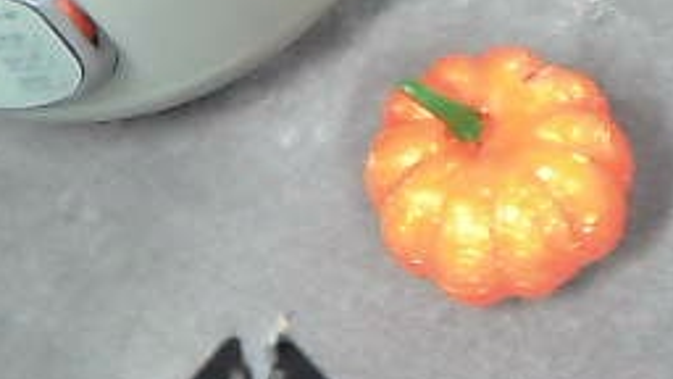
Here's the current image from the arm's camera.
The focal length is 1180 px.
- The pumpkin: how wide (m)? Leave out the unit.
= 0.081
